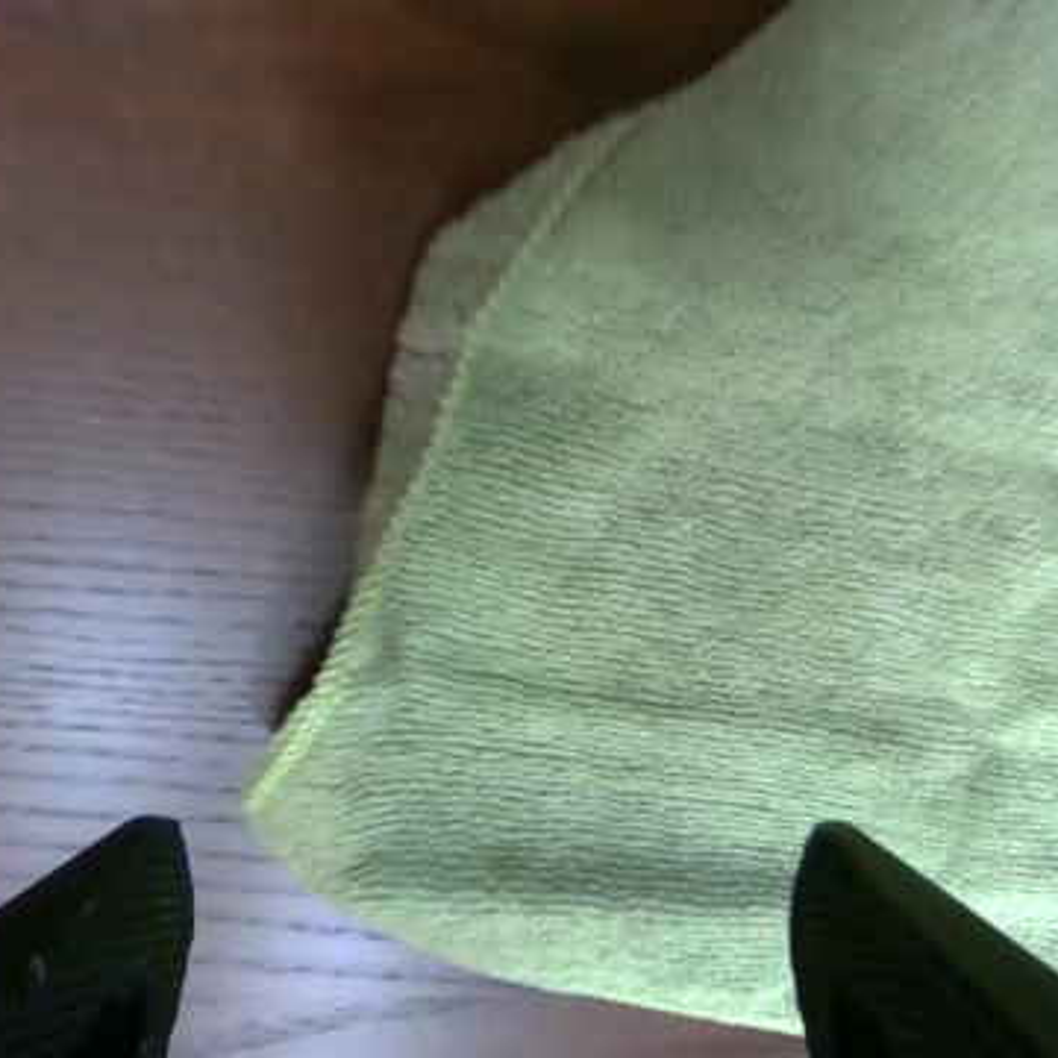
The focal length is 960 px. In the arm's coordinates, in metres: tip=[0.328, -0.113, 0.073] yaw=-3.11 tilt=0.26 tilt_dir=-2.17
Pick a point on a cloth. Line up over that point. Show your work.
Cloth: at (897, 542)
Spot straight below the gripper: (406, 604)
Error right in the image ≈ 0.095 m
Error up in the image ≈ 0.010 m
Image right, in the arm's axes = (cos(yaw), sin(yaw)) = (cos(-3.11), sin(-3.11)) = (-1.000, -0.032)
Image up, in the arm's axes = (-sin(yaw), cos(yaw)) = (0.032, -1.000)
Move = error right × image right + error up × image up = 0.095 × (-1.000, -0.032) + 0.010 × (0.032, -1.000) = (-0.095, -0.013) m
Goal = tip + move = (0.328, -0.113) + (-0.095, -0.013) = (0.233, -0.126) m
Distance to move = √((-0.095)² + (-0.013)²) = 0.096 m
Lined up to begin with (within 0.02 m)? 0.096 ≥ 0.02, so no
